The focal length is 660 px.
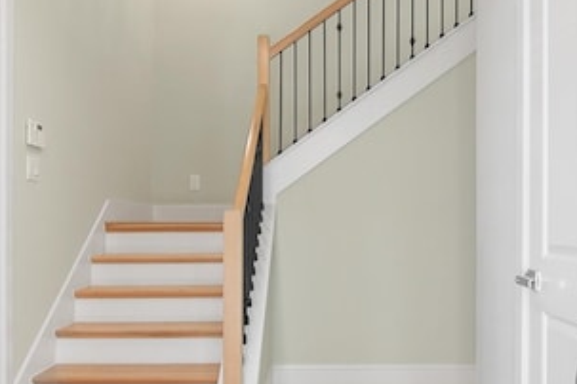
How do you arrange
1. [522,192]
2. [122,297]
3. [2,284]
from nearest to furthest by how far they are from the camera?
1. [522,192]
2. [2,284]
3. [122,297]

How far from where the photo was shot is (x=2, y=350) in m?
2.84

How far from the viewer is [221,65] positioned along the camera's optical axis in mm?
5607

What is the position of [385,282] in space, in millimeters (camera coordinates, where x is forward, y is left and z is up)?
(4057, -609, -568)

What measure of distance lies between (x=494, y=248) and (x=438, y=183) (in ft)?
4.60

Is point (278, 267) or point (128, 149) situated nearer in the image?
point (278, 267)

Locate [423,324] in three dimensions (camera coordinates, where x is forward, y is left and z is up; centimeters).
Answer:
(402, -84, -83)

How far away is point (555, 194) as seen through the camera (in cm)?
200

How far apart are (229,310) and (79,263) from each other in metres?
1.35

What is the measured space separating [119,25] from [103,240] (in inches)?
60.0

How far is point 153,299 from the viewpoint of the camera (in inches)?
143

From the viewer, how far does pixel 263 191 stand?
13.3 feet

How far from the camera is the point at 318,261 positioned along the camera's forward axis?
4.08m

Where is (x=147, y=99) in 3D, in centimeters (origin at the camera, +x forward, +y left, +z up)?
(541, 114, 74)

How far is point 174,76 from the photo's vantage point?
18.5 ft

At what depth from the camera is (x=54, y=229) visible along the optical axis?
3419 millimetres

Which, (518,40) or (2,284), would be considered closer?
(518,40)

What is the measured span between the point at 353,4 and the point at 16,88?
3118 millimetres

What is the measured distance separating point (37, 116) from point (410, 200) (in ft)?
7.14

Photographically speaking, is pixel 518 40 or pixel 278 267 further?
pixel 278 267

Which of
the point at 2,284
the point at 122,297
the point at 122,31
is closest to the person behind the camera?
the point at 2,284

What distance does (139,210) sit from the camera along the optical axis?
5.09 metres

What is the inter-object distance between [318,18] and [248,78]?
1649mm
